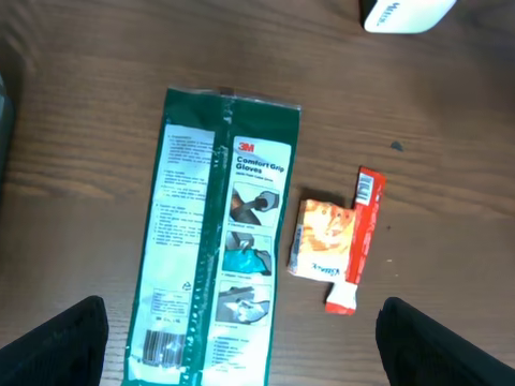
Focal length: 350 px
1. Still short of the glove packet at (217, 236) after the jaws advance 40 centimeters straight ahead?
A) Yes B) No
B
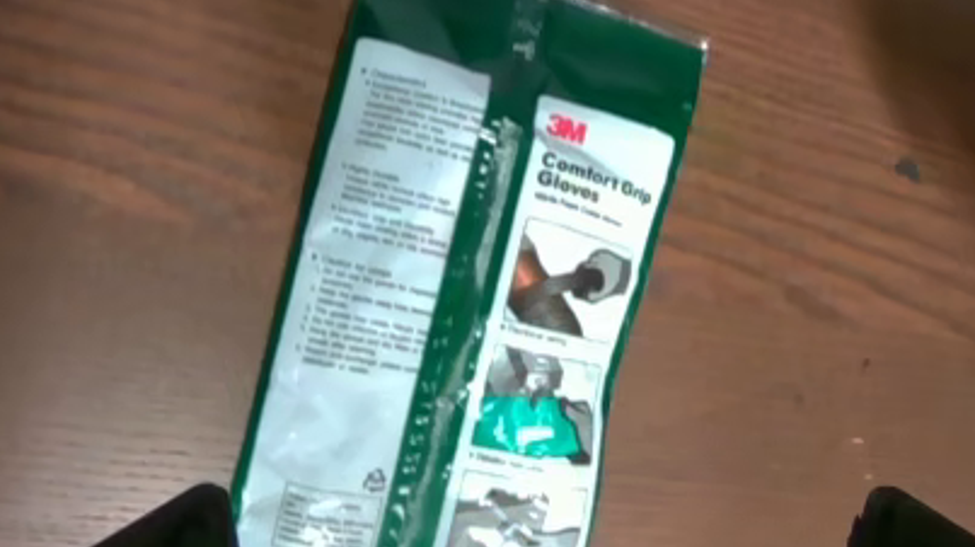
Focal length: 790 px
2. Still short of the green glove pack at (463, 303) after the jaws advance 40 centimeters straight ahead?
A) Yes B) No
B
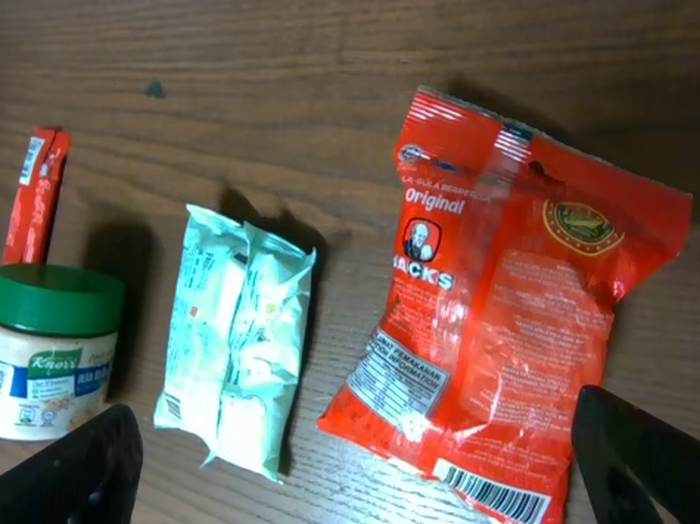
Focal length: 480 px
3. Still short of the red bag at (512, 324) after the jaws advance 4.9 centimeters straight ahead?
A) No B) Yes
B
